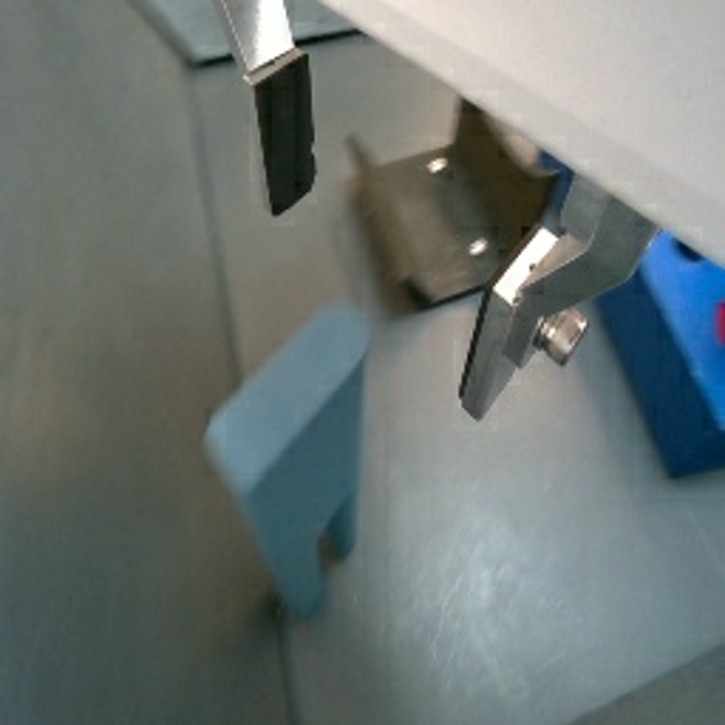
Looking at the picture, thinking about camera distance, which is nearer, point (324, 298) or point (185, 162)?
point (324, 298)

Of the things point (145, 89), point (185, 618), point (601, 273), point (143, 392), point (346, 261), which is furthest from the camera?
point (145, 89)

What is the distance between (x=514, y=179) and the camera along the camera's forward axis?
1.042ft

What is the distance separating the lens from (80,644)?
168mm

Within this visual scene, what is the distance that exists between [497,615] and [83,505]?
212 millimetres

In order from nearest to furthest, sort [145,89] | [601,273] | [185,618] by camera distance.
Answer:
[601,273] < [185,618] < [145,89]

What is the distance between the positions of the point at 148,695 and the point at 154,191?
0.825 feet

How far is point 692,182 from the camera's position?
0.061 meters

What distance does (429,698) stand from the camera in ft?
0.741

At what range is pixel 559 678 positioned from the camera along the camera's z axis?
0.754ft

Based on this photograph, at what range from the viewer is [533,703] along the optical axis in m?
0.225

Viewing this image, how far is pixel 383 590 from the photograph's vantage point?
0.248 meters

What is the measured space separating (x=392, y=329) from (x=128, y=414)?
17.6cm

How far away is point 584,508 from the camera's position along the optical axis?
0.267 m

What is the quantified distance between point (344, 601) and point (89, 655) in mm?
124

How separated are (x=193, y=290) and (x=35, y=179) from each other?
99mm

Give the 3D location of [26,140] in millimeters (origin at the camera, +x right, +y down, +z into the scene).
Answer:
(-195, -100, 261)

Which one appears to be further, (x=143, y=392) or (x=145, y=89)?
(x=145, y=89)

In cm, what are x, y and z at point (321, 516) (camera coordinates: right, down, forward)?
(-1.3, 4.7, 17.8)

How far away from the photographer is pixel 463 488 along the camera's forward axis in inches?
10.72

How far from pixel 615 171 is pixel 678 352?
24.5cm

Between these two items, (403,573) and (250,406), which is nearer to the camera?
(250,406)

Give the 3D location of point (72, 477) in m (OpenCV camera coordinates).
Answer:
(-0.124, 0.038, 0.193)
